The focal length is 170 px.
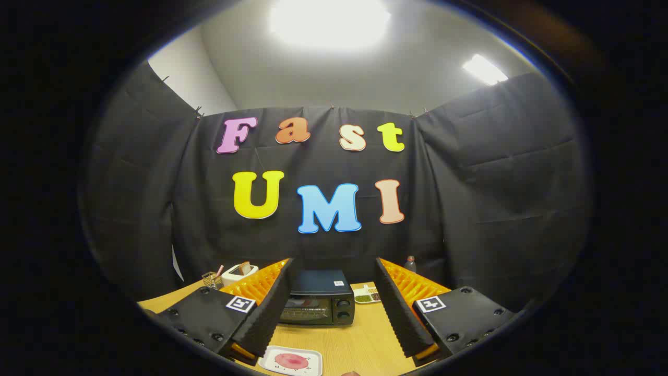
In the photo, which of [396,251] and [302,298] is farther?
[396,251]

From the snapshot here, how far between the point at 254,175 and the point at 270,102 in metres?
2.007

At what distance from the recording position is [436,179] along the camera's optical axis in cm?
103.7

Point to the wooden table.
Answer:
[360,344]

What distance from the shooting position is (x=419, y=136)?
1.214 m

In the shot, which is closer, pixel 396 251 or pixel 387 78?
pixel 396 251

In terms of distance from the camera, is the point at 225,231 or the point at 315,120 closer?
the point at 225,231

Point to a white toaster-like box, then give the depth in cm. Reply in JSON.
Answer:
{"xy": [235, 273], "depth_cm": 55.9}

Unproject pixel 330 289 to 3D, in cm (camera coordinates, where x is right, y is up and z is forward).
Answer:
(-2.4, -31.8, 43.1)

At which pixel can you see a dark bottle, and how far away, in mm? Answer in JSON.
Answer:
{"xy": [410, 263], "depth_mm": 636}

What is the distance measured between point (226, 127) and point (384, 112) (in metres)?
1.339

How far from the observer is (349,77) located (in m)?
1.666

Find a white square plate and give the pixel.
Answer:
[271, 363]

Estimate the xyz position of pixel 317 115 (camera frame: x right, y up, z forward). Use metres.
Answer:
(-0.167, 0.716, 1.200)

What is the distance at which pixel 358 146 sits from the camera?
44.65 inches

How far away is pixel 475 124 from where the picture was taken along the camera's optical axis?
75.4cm

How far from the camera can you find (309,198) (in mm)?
966

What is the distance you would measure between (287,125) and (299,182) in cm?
53.6

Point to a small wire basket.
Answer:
(210, 279)

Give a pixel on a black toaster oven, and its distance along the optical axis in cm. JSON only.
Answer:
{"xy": [318, 303], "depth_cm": 38.4}

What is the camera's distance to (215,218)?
2.739 ft

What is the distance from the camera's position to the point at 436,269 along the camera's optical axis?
2.823ft

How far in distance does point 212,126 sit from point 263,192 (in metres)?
0.896
